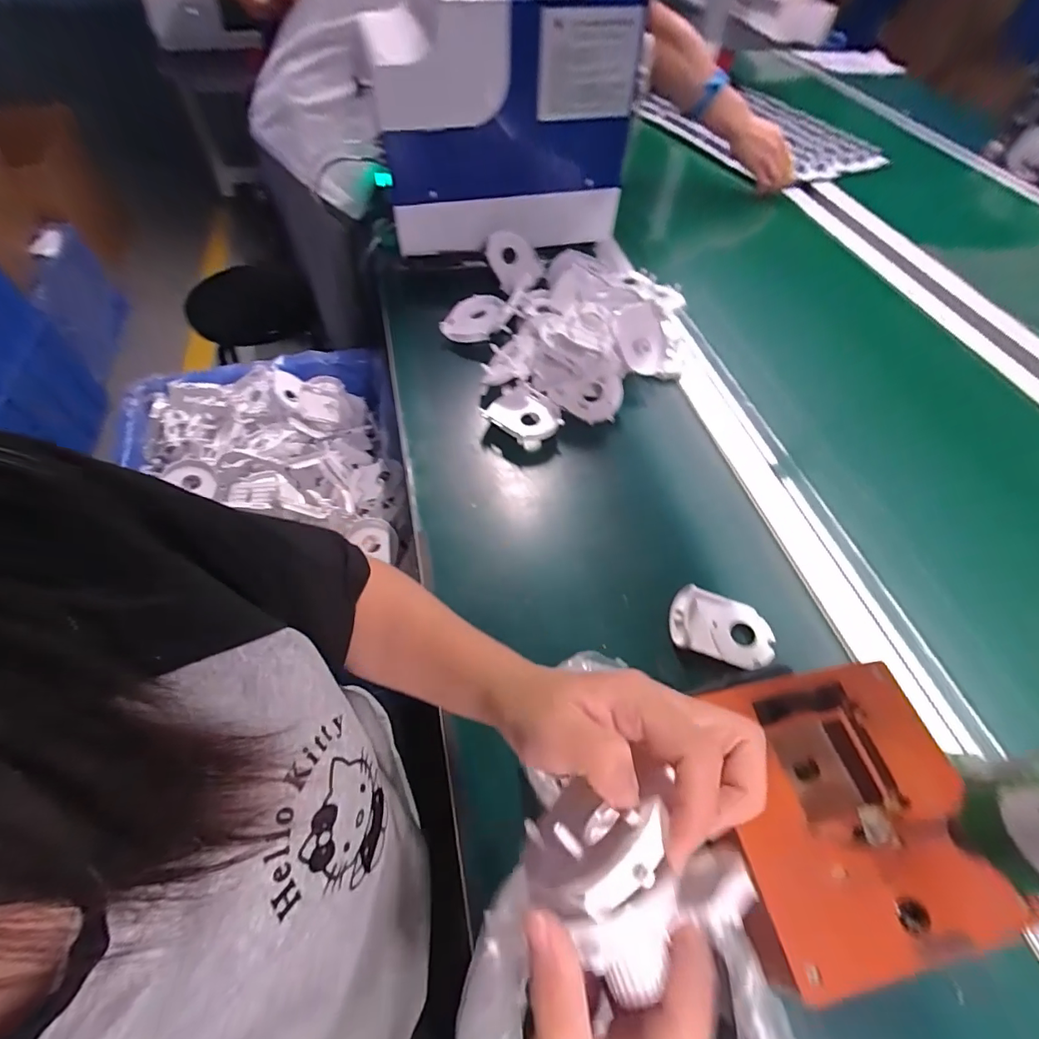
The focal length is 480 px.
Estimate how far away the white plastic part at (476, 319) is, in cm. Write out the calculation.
Endpoints: (442, 319), (510, 319)
Physical size: about 8.8 cm
Size in the image = 510 - 442 = 68 px
Depth = focal length * physical size / size in the image = 480 * 8.8 / 68 = 62.1 cm
